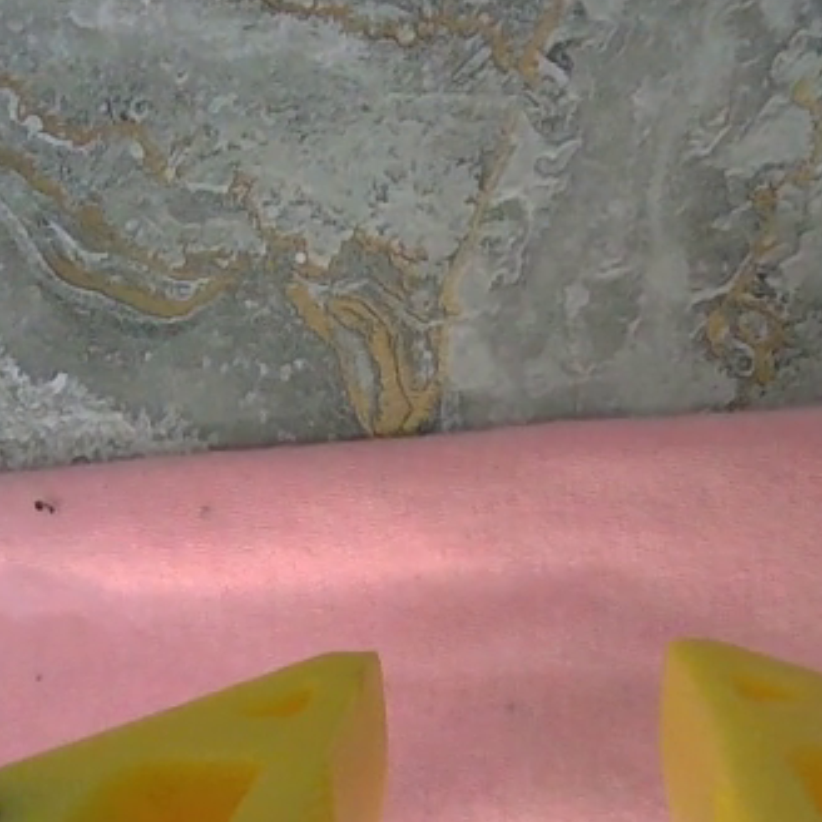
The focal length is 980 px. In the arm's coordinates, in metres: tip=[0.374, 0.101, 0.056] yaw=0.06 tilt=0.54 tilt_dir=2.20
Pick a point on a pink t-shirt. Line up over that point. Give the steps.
Pink t-shirt: pixel (509, 522)
Spot straight below the gripper: (609, 588)
Offset right in the picture ~ -0.014 m
Offset up in the picture ~ 0.008 m
Picture right, in the arm's axes = (cos(yaw), sin(yaw)) = (cos(0.06), sin(0.06)) = (0.998, 0.060)
Picture up, in the arm's axes = (-sin(yaw), cos(yaw)) = (-0.060, 0.998)
Move = offset right * picture right + offset up * picture up = -0.014 * (0.998, 0.060) + 0.008 * (-0.060, 0.998) = (-0.014, 0.007) m
New position = tip + move = (0.374, 0.101) + (-0.014, 0.007) = (0.360, 0.108) m
Distance to move = sqrt((-0.014)**2 + 0.007**2) = 0.016 m
Lined up already (within 0.02 m)? 0.016 < 0.02, so yes
